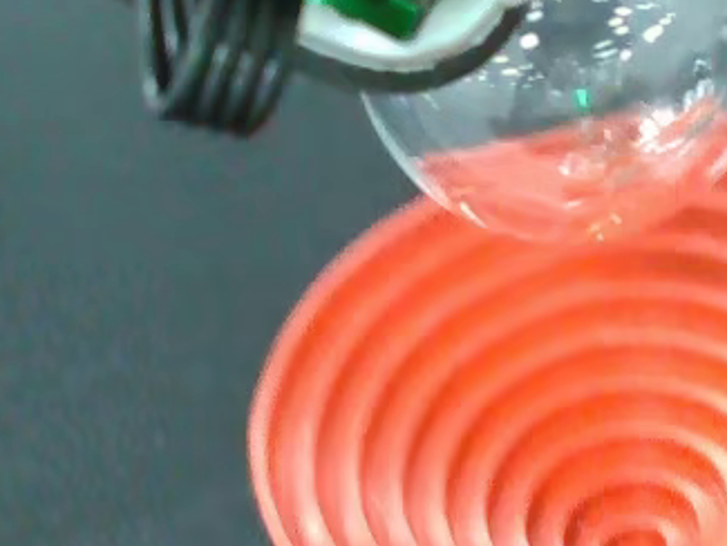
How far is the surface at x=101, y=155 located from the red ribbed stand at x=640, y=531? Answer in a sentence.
The surface at x=101, y=155 and the red ribbed stand at x=640, y=531 are 7.3 inches apart.
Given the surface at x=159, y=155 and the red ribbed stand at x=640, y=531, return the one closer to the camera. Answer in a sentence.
Of the surface at x=159, y=155 and the red ribbed stand at x=640, y=531, the one in front from the camera's view is the red ribbed stand at x=640, y=531.
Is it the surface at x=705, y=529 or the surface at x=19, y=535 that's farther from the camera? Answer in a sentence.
Of the surface at x=705, y=529 and the surface at x=19, y=535, the more remote from the camera is the surface at x=19, y=535.
